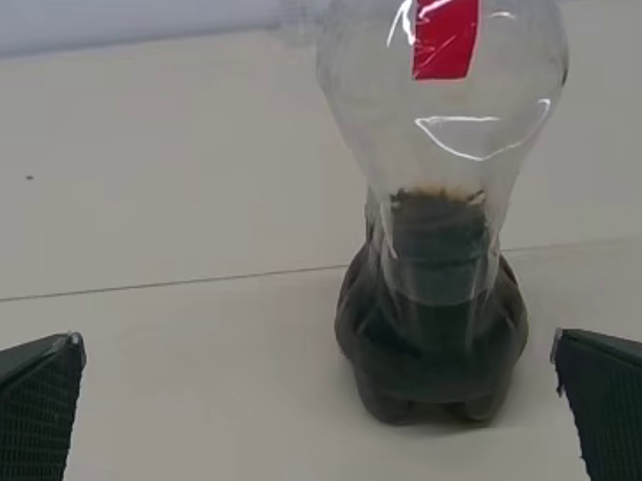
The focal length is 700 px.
- Q: distance between point (382, 237) and point (271, 253) in cm? Just the number.
= 10.4
- I want to know how far point (382, 237) is from the camera. Report lengths in cm. Just the number.
= 17.7
- For this photo, is point (487, 18) or point (193, 278) closer to the camera?
= point (487, 18)
- What distance is point (469, 0) from the camera at in cm? Just the number.
= 14.2
- Camera-to-point (271, 253) range in cm? Just the number.
= 27.4
- Estimate the true distance between point (193, 278) and point (487, 18). Report lengths in cm. Just the number.
= 15.5
- What is the true 3D distance from point (32, 312) to point (84, 303) in cm? Just the number.
= 1.9
